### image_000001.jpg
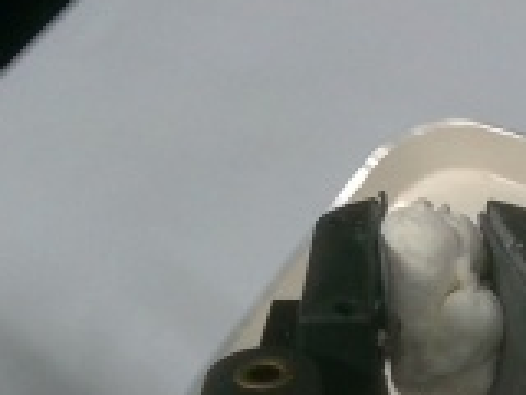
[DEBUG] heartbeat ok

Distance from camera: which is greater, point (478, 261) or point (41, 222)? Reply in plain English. Point (41, 222) is more distant.
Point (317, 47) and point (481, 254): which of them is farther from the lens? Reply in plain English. Point (317, 47), it's more distant.
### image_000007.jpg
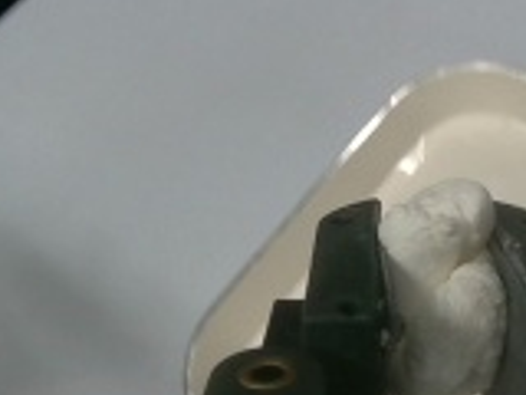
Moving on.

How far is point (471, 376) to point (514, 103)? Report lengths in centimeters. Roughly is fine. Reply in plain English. That's roughly 17 cm.
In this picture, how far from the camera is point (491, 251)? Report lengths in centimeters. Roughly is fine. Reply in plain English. Depth: 10 cm.
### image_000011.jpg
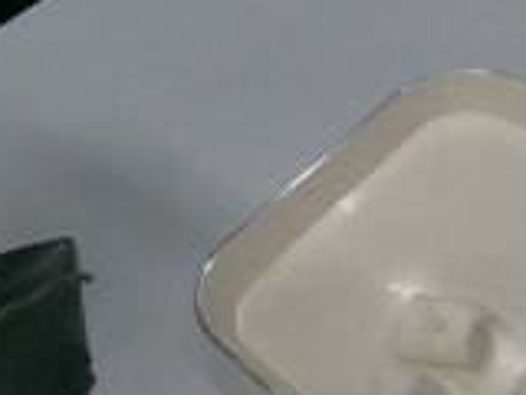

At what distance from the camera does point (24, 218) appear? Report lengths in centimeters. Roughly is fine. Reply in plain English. The camera is 34 cm from point (24, 218).
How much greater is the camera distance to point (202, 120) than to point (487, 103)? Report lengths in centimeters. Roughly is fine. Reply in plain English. About 7 cm further away.
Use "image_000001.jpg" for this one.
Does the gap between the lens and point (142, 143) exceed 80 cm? No.
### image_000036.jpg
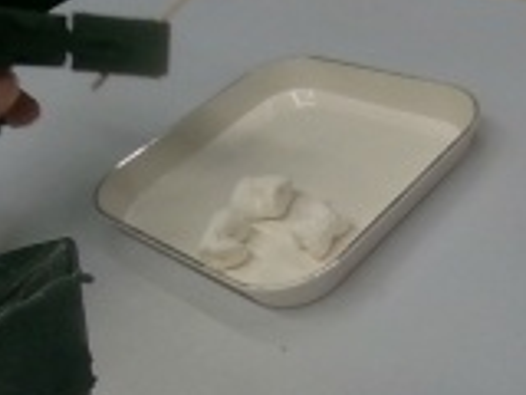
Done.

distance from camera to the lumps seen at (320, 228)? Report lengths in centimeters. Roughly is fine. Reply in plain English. Roughly 30 cm.
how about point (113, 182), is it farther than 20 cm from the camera Yes.
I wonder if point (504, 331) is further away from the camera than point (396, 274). No.
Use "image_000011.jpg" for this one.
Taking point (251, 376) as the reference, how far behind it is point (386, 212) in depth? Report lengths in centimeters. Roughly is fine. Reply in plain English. 4 cm more distance.
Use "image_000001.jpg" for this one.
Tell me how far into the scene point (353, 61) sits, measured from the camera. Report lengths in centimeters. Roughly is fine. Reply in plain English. 32 cm, roughly.
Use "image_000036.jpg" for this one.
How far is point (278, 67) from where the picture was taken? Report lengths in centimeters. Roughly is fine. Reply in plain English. Looks like 42 cm.
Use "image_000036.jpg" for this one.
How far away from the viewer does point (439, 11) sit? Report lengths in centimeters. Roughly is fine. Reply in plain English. Maybe 45 cm.
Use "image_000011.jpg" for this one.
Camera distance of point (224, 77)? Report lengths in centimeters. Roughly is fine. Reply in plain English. 37 cm from the camera.
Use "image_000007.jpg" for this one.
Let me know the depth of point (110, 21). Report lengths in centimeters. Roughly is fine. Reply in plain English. The camera is 41 cm from point (110, 21).
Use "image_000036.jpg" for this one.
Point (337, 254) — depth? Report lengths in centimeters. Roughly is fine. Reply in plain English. Close to 27 cm.
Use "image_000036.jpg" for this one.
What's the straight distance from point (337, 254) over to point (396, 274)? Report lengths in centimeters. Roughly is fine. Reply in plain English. Looks like 3 cm.
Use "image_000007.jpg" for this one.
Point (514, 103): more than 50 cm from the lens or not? No.
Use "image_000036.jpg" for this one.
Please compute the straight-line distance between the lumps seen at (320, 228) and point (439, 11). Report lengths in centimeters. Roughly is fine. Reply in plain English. Roughly 22 cm.
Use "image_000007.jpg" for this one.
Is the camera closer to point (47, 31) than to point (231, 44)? No.
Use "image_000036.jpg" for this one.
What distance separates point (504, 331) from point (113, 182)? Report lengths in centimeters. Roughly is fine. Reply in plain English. About 21 cm.
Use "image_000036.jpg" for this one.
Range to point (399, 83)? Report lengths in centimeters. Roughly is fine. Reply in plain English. 37 cm.
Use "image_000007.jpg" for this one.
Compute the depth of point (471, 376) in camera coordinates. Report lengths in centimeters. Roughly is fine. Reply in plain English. Looks like 9 cm.
